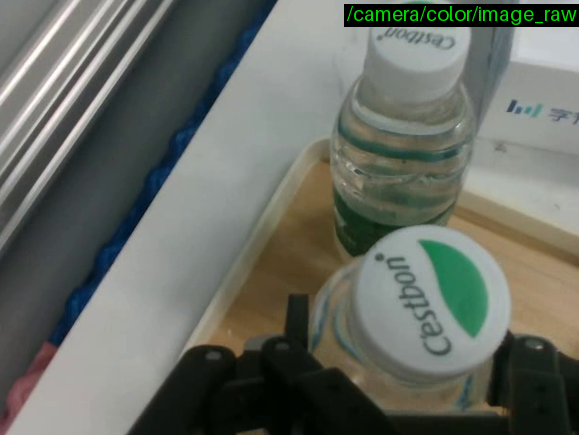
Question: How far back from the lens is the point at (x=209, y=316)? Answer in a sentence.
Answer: The depth is 33.6 cm.

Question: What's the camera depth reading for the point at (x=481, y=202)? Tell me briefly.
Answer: Around 35.3 cm.

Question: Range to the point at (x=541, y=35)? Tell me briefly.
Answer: Depth: 39.8 cm.

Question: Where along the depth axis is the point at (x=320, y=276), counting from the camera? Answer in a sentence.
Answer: The point at (x=320, y=276) sits about 34.5 cm away.

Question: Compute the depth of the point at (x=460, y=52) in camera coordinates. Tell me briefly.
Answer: Close to 17.0 cm.

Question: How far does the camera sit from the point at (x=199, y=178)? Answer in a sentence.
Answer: I'd estimate 38.0 cm.

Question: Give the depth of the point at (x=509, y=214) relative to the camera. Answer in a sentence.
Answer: It's about 34.8 cm away.

